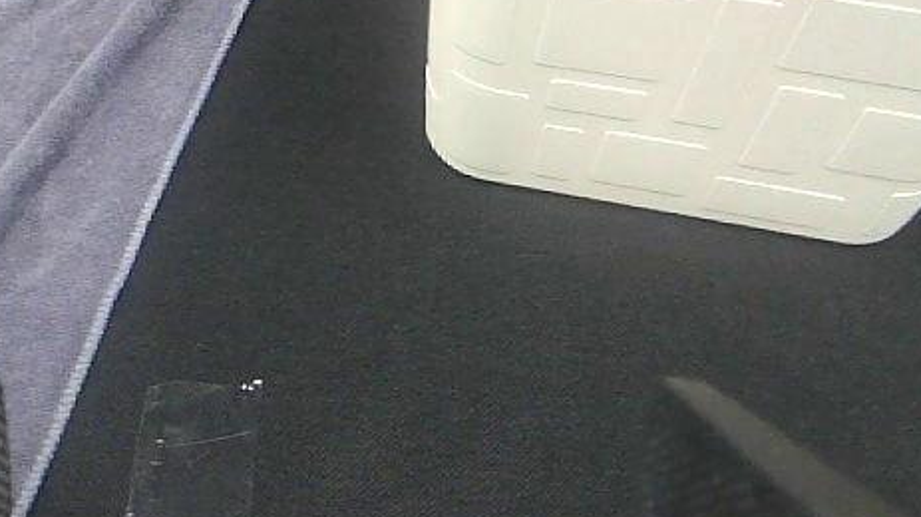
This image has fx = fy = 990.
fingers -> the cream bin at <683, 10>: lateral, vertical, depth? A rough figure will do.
Right by 5 in; up by 0 in; forward by 10 in
